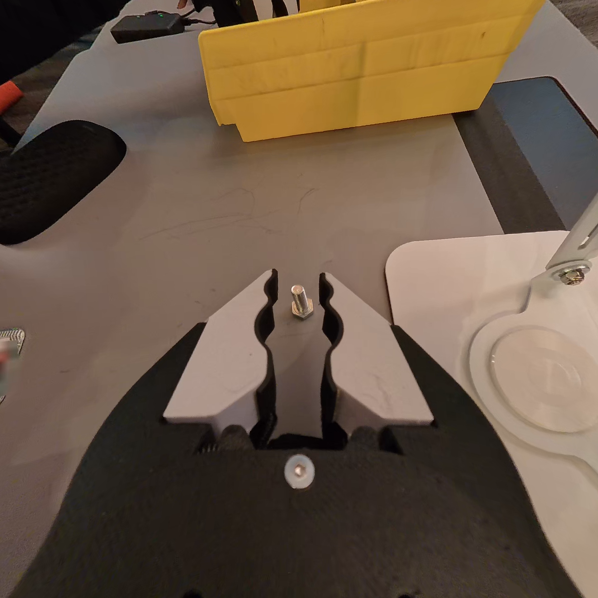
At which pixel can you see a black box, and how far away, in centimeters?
(145, 26), 46.2 centimeters

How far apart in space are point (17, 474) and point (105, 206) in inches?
10.03

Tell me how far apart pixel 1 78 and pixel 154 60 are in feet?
0.71

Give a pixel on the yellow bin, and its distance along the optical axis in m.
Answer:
(356, 71), 0.234 m

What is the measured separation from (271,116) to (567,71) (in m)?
0.34

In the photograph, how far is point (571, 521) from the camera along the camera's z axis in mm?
135

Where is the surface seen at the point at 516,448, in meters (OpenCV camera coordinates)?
(0.131, 0.090, 0.151)

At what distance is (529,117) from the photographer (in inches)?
10.43

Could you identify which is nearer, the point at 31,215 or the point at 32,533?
the point at 32,533

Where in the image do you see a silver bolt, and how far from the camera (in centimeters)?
(300, 302), 18.4 centimeters

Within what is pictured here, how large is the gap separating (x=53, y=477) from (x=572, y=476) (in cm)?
33.2

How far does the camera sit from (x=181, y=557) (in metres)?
0.04

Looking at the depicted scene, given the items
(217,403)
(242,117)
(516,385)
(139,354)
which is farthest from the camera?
(242,117)

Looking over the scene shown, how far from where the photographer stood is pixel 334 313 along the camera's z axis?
0.10 metres

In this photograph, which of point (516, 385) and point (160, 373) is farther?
point (516, 385)

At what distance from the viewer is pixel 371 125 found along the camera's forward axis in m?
0.29

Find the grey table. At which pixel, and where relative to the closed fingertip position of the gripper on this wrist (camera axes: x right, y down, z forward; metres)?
[226, 210], offset (-0.076, -0.078, 0.110)

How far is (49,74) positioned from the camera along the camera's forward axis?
79.32 inches

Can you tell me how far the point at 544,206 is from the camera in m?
0.22

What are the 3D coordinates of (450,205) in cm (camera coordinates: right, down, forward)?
(14.0, -8.7, 23.2)

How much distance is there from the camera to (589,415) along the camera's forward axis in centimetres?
14.7
